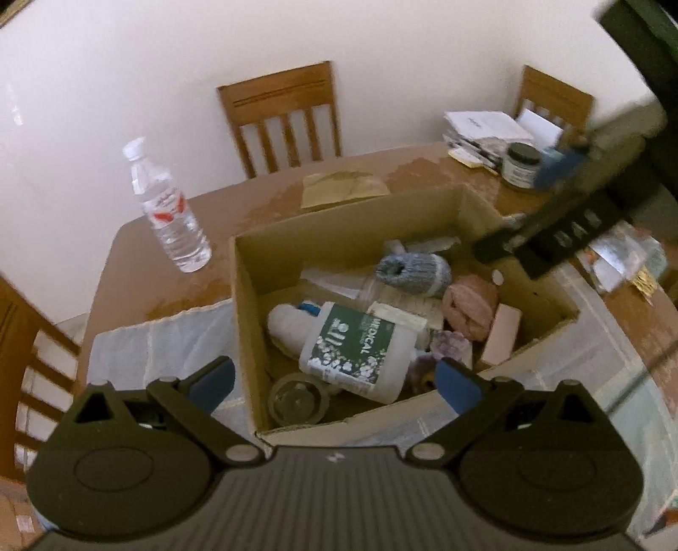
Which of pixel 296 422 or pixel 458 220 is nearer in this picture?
pixel 296 422

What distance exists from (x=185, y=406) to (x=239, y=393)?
0.261m

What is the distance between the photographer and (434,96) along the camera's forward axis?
105.2 cm

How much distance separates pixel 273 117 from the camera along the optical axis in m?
0.941

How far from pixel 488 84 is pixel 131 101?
1.388 meters

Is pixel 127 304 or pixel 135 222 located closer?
pixel 127 304

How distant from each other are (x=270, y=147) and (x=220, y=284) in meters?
0.730

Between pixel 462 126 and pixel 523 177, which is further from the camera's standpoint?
pixel 462 126

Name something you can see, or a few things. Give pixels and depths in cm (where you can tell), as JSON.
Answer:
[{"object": "open cardboard box", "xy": [237, 297], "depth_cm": 27.1}, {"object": "pink rolled cloth", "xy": [470, 310], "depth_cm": 30.4}, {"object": "grey rolled sock", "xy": [415, 271], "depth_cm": 30.9}, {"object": "water bottle", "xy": [170, 212]}, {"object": "glass jar", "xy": [297, 403]}, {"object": "dark-lidded jar", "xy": [518, 165], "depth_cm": 47.5}]

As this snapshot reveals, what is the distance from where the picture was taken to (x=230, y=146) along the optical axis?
3.270 ft

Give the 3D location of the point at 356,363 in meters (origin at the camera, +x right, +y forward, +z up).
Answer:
(0.015, 0.233, -0.058)

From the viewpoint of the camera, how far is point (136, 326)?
38.8 centimetres

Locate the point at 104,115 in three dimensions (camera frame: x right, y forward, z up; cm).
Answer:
(-78.4, 73.5, 57.9)

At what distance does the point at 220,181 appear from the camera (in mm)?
1080

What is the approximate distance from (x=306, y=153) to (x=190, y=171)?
1.410 feet

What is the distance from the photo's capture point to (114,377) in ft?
1.099

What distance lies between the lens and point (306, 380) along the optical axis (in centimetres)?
24.5

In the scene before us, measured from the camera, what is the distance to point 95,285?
121.0 cm
